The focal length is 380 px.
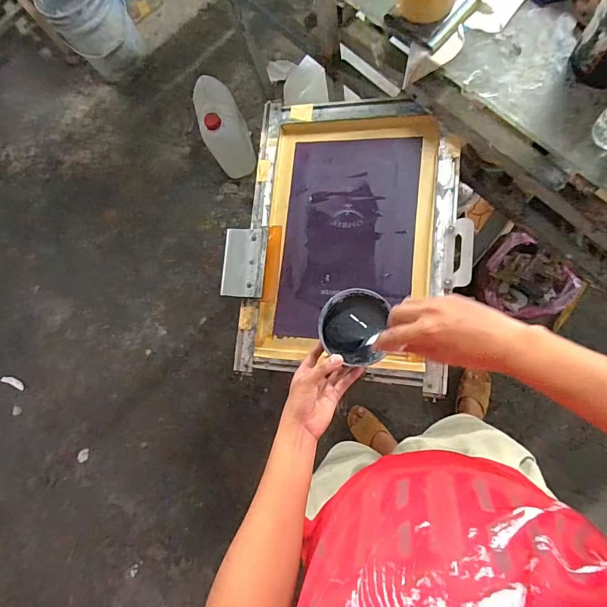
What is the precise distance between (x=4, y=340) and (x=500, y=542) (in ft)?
6.104

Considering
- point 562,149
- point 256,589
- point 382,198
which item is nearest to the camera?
point 256,589

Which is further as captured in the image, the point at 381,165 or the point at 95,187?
the point at 95,187

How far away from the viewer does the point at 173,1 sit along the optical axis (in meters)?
1.669

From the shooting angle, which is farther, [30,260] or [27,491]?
[30,260]

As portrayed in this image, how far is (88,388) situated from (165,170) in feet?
3.068

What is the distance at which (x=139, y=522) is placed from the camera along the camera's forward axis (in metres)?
1.354

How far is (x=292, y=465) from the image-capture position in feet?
1.625

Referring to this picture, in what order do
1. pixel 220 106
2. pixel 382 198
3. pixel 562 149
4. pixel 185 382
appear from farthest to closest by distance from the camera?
pixel 185 382 → pixel 220 106 → pixel 382 198 → pixel 562 149

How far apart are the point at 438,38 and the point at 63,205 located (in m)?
1.640

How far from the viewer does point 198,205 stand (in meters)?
1.579

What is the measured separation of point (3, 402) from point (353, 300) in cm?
160.2

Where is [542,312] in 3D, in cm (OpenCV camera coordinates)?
(64.7, 2.4, 104.0)

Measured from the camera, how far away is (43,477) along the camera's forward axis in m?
1.439

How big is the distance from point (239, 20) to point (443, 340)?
1.114 meters

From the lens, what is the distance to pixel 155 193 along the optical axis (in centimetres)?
163.7

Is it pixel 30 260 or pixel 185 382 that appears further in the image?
pixel 30 260

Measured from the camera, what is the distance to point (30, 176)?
64.84 inches

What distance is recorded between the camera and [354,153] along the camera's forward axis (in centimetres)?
76.1

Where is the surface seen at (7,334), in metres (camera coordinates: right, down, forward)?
(-1.202, 0.126, 1.561)

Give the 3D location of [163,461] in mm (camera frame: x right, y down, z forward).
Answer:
(-503, 568, 1387)

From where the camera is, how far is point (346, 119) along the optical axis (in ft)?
2.488

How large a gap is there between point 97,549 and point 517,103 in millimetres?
1733
